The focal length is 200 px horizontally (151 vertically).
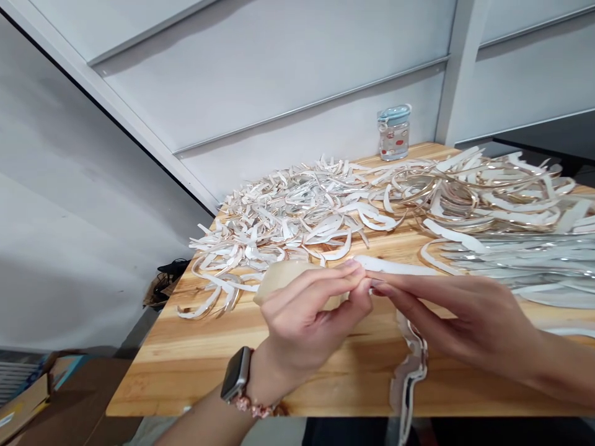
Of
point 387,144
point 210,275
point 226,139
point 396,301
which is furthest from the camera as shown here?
point 226,139

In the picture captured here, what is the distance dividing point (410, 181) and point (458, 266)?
0.269 m

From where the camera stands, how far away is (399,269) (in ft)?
0.735

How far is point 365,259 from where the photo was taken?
0.717 feet

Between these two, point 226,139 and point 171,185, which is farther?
point 171,185

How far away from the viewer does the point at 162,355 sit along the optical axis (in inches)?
11.28

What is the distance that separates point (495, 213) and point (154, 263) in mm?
1634

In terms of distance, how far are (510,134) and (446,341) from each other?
83.3 centimetres

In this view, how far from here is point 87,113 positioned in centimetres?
85.9

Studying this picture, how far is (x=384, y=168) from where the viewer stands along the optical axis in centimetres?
59.3

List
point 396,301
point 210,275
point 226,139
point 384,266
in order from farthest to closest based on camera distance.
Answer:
point 226,139
point 210,275
point 384,266
point 396,301

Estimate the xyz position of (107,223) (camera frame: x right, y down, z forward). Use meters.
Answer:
(-1.115, 0.007, 1.082)

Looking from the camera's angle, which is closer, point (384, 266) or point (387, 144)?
point (384, 266)

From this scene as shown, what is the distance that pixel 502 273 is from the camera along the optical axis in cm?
25.1

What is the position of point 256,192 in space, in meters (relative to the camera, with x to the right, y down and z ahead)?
(-0.134, -0.131, 0.627)

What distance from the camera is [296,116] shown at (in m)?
0.625

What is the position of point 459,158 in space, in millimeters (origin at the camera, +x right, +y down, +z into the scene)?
(279, -150, 355)

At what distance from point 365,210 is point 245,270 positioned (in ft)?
1.005

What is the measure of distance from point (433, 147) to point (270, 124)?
1.783 ft

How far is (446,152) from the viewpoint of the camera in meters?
0.615

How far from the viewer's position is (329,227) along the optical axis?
43.0 cm

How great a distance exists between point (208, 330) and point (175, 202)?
1.144 meters
